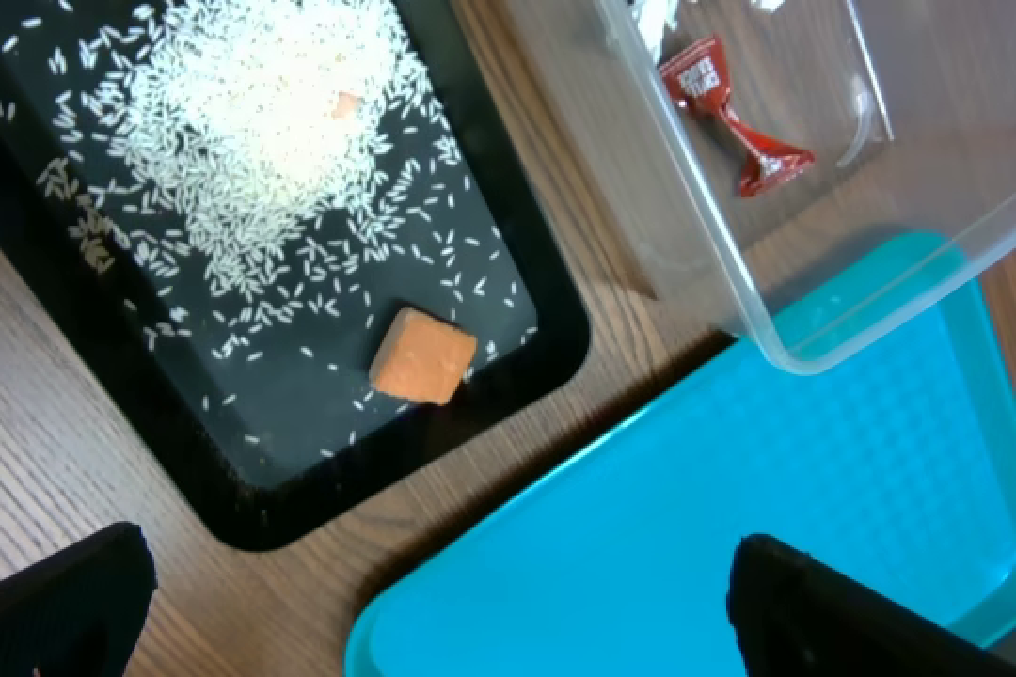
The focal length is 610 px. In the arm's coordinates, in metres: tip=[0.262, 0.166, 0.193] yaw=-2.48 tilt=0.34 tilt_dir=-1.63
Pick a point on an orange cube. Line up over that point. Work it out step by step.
Orange cube: pixel (426, 354)
Spot straight below the gripper: (343, 327)
Error right in the image ≈ 0.035 m
Error up in the image ≈ -0.009 m
Image right, in the arm's axes = (cos(yaw), sin(yaw)) = (cos(-2.48), sin(-2.48)) = (-0.789, -0.614)
Image up, in the arm's axes = (-sin(yaw), cos(yaw)) = (0.614, -0.789)
Move = error right * image right + error up * image up = 0.035 * (-0.789, -0.614) + (-0.009) * (0.614, -0.789) = (-0.033, -0.014) m
Goal = tip + move = (0.262, 0.166) + (-0.033, -0.014) = (0.229, 0.152) m
Length of the move = sqrt((-0.033)^2 + (-0.014)^2) = 0.036 m
Lined up before moving (within 0.02 m)? 0.036 >= 0.02, so no
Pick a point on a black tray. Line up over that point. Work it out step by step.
Black tray: pixel (266, 480)
Spot straight below the gripper: (343, 327)
Error right in the image ≈ -0.039 m
Error up in the image ≈ -0.074 m
Image right, in the arm's axes = (cos(yaw), sin(yaw)) = (cos(-2.48), sin(-2.48)) = (-0.789, -0.614)
Image up, in the arm's axes = (-sin(yaw), cos(yaw)) = (0.614, -0.789)
Move = error right * image right + error up * image up = -0.039 * (-0.789, -0.614) + (-0.074) * (0.614, -0.789) = (-0.015, 0.082) m
Goal = tip + move = (0.262, 0.166) + (-0.015, 0.082) = (0.247, 0.248) m
Length of the move = sqrt((-0.015)^2 + 0.082^2) = 0.083 m
Lined up before moving (within 0.02 m)? 0.083 >= 0.02, so no
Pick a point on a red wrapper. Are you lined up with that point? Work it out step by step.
Red wrapper: pixel (697, 81)
Spot straight below the gripper: (343, 327)
Error right in the image ≈ 0.160 m
Error up in the image ≈ 0.113 m
Image right, in the arm's axes = (cos(yaw), sin(yaw)) = (cos(-2.48), sin(-2.48)) = (-0.789, -0.614)
Image up, in the arm's axes = (-sin(yaw), cos(yaw)) = (0.614, -0.789)
Move = error right * image right + error up * image up = 0.160 * (-0.789, -0.614) + 0.113 * (0.614, -0.789) = (-0.057, -0.187) m
Goal = tip + move = (0.262, 0.166) + (-0.057, -0.187) = (0.205, -0.021) m
Length of the move = sqrt((-0.057)^2 + (-0.187)^2) = 0.195 m
Lined up (within 0.02 m)? 0.195 >= 0.02, so no
